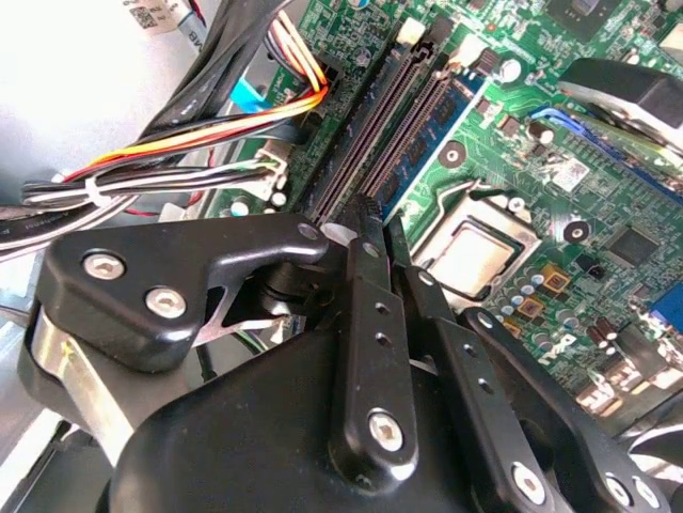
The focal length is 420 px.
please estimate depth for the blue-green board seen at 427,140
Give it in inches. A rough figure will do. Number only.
6
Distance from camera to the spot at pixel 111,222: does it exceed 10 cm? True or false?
true
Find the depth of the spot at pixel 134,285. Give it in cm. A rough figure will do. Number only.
7
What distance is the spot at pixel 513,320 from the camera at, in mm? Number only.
229
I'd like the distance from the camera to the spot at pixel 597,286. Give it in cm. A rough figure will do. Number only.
22
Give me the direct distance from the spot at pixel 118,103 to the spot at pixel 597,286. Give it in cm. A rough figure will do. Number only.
25
